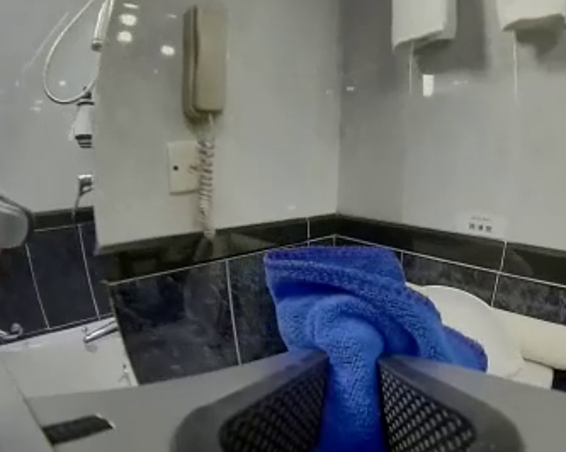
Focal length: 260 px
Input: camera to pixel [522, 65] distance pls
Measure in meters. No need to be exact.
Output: 0.29
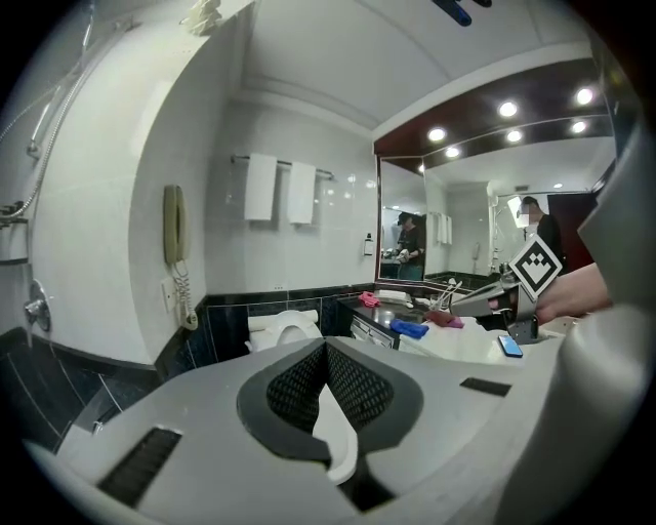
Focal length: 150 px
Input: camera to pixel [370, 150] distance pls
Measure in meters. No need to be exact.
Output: 1.11
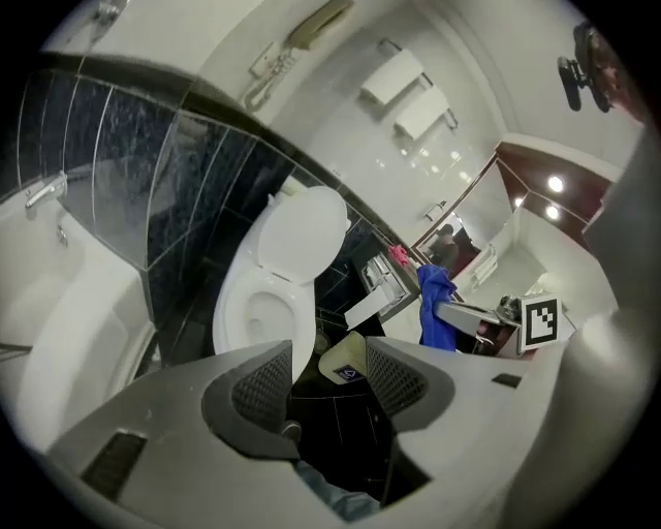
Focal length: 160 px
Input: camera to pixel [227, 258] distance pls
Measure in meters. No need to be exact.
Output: 0.93
